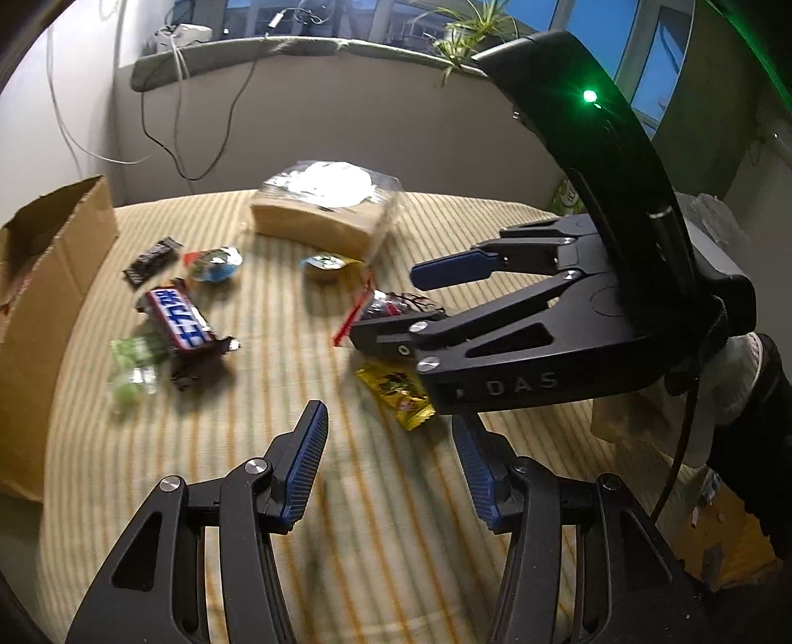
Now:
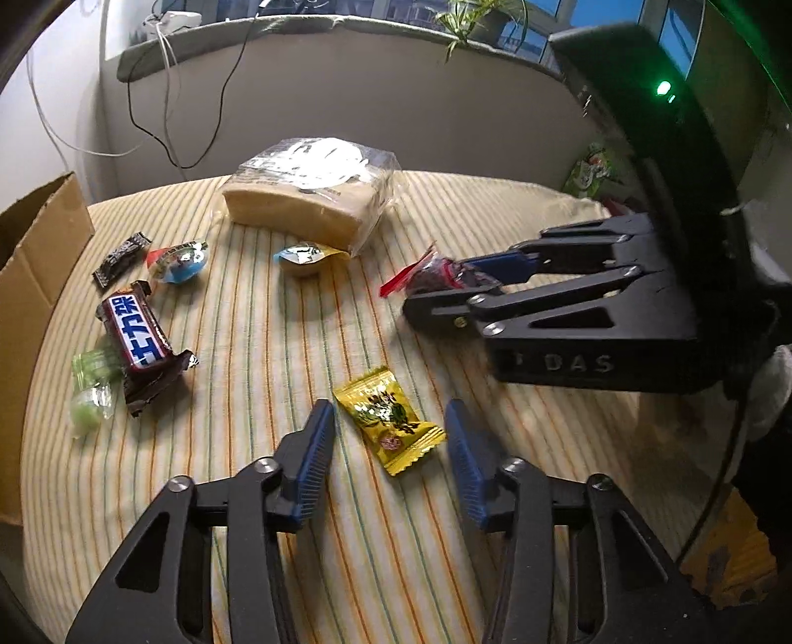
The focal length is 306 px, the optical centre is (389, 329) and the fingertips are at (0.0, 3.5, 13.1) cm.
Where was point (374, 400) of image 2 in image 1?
[390, 377]
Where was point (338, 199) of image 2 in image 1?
[353, 217]
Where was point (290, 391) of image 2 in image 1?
[318, 371]
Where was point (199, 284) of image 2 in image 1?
[232, 284]
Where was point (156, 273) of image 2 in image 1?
[193, 272]
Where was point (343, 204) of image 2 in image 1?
[357, 221]
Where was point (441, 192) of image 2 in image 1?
[437, 211]
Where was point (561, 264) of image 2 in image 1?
[518, 263]
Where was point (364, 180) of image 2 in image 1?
[374, 201]
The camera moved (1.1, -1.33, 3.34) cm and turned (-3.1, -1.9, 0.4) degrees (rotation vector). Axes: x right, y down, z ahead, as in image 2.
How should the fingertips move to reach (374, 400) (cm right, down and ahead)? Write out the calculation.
Same point in image 1: (390, 377)
Lens distortion: small
With the camera's turn undone = (390, 377) rotated by (3.1, 1.9, -0.4) degrees = (400, 360)
Disparity in y = 360 - 400 = -40 px
Pixels from centre = 360 - 329 = 31 px
Depth = (focal length * move down - pixels from centre * move ahead) / disparity = (306 * (-1.33) - 31 * 3.34) / (-40) = (-406.98 - 103.54) / (-40) = -510.52 / (-40) = 12.8 cm
Right of the camera = (x - centre x) * depth / focal length = (374 - 389) * 12.8 / 306 = -0.6 cm
Down from the camera = (y - centre y) * depth / focal length = (400 - 329) * 12.8 / 306 = 3.0 cm
From the fingertips = (right, down, depth) - fingertips = (-0.6, 3.0, 12.8) - (0.0, 3.5, 13.1) = (-0.6, -0.5, -0.3) cm
Would closing now pinch that exact spot? yes
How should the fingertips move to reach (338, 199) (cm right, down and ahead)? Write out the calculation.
Same point in image 1: (353, 217)
Lens distortion: small
With the camera's turn undone = (353, 217) rotated by (3.1, 1.9, -0.4) degrees = (362, 198)
Disparity in x = 362 - 338 = 24 px
Pixels from centre = 362 - 389 = -27 px
Depth = (focal length * move right - pixels from centre * move ahead) / disparity = (306 * 1.1 - (-27) * 3.34) / 24 = (336.6 - (-90.18)) / 24 = 426.78 / 24 = 17.8 cm
Right of the camera ~ -3.2 cm
Down from the camera ~ -8.2 cm
From the fingertips = (right, down, depth) - fingertips = (-3.2, -8.2, 17.8) - (0.0, 3.5, 13.1) = (-3.2, -11.7, 4.7) cm
Would closing now pinch that exact spot? no
